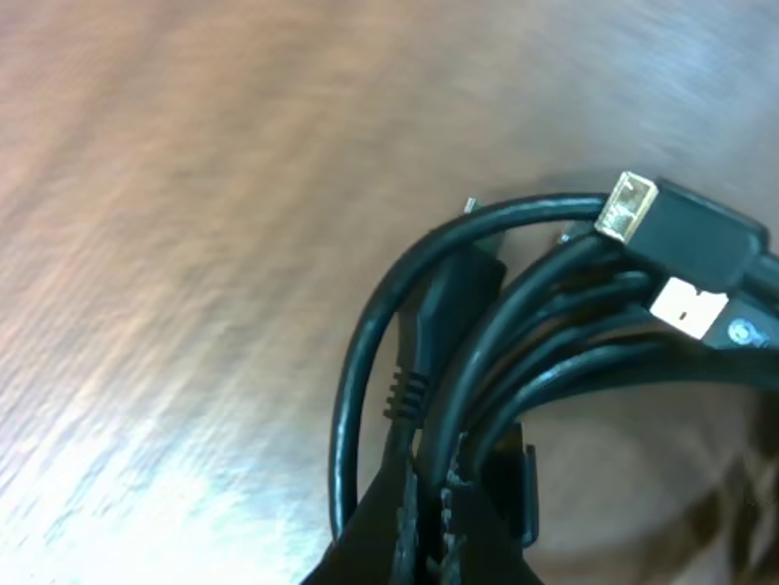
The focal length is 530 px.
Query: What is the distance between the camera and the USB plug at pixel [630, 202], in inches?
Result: 4.0 inches.
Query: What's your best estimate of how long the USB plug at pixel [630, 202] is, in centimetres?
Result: Around 2.8 centimetres long.
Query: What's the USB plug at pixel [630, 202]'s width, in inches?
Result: Roughly 0.6 inches.
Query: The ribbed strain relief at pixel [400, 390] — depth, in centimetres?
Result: I'd estimate 10.6 centimetres.
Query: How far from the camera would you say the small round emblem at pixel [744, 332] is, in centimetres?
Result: It's 10.1 centimetres away.
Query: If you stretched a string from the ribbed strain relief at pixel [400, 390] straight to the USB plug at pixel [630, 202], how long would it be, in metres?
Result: Straight line: 0.058 metres.
